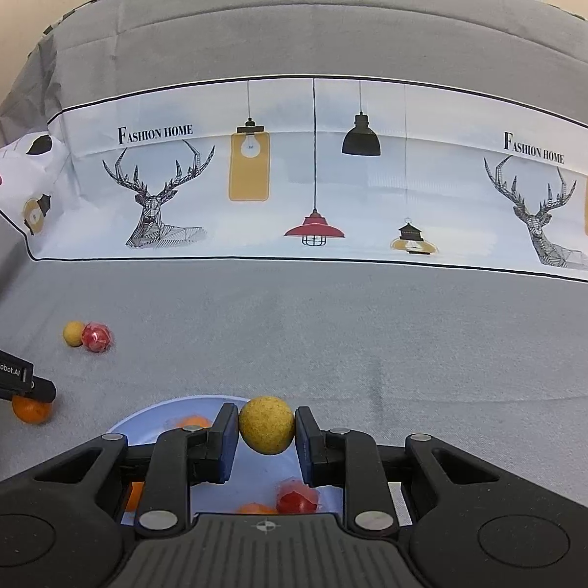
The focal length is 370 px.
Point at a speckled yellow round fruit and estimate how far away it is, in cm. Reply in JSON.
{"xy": [266, 420], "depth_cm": 13.1}
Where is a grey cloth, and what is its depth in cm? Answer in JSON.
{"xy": [380, 36], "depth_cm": 38.9}
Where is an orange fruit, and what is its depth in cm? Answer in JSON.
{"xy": [32, 411], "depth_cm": 25.7}
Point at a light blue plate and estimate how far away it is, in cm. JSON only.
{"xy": [255, 478], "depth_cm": 24.6}
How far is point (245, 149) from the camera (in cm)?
50.8
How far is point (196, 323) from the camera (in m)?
0.378
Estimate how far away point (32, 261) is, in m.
0.492
